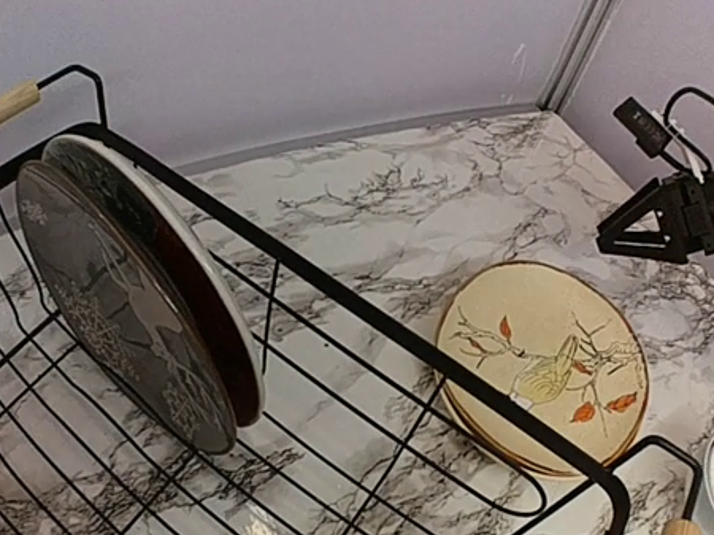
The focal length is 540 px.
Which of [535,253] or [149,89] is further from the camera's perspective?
[535,253]

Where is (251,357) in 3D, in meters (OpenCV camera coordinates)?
(-0.052, 0.044, 0.259)

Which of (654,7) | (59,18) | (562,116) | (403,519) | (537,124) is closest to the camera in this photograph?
(403,519)

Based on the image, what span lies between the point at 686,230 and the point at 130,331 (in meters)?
0.428

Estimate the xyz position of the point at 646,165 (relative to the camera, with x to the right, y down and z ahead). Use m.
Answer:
(0.410, -0.155, 0.683)

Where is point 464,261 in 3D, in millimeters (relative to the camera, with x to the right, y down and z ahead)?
(106, -7, 526)

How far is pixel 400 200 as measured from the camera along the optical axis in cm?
56.8

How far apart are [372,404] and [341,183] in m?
0.256

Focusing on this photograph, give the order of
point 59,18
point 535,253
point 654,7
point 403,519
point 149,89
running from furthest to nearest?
1. point 654,7
2. point 535,253
3. point 149,89
4. point 59,18
5. point 403,519

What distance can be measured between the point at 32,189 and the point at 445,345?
319 mm

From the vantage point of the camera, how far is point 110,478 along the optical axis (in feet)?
1.119

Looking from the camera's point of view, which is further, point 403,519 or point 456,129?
point 456,129

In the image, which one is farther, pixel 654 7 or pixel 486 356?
pixel 654 7

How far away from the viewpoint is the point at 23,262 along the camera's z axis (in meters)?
0.447

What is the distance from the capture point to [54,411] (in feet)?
1.198

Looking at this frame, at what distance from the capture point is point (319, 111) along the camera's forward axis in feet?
2.034

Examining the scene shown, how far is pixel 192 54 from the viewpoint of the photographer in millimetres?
480

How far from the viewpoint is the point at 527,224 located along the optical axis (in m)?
0.579

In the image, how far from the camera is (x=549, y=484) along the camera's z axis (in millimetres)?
383

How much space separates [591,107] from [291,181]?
0.490 m

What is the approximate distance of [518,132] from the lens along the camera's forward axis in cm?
70.3

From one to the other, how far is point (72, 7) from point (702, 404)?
27.55 inches

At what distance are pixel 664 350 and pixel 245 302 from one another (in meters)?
0.423
